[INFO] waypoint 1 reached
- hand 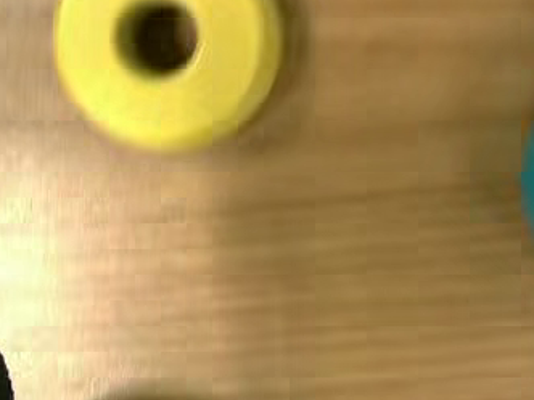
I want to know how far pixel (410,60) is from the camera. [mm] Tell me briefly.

About 146 mm.

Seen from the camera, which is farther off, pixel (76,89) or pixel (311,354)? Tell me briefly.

pixel (311,354)

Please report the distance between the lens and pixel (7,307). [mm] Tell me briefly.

Approximately 160 mm.

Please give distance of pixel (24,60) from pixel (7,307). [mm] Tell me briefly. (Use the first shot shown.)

61 mm

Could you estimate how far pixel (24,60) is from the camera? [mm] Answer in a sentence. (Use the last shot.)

It's 150 mm away.

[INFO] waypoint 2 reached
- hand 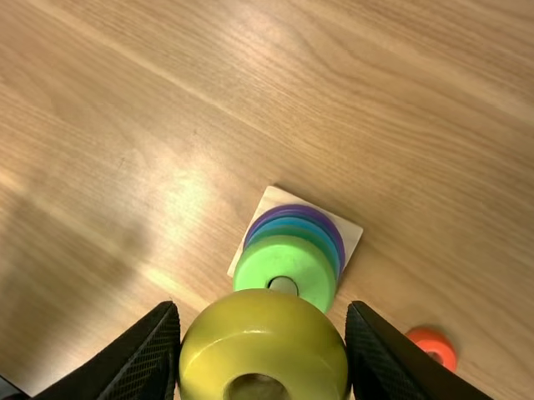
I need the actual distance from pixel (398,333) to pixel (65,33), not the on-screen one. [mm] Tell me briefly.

Close to 362 mm.

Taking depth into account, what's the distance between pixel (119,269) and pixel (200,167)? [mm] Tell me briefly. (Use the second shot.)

Around 123 mm, point to point.

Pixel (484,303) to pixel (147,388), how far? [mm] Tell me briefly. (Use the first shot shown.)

About 87 mm.

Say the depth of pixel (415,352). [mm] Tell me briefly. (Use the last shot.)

63 mm, roughly.

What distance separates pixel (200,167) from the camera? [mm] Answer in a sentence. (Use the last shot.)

Its depth is about 287 mm.

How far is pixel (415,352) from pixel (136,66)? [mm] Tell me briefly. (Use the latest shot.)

About 308 mm apart.

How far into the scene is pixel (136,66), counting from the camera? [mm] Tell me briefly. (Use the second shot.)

Roughly 290 mm.

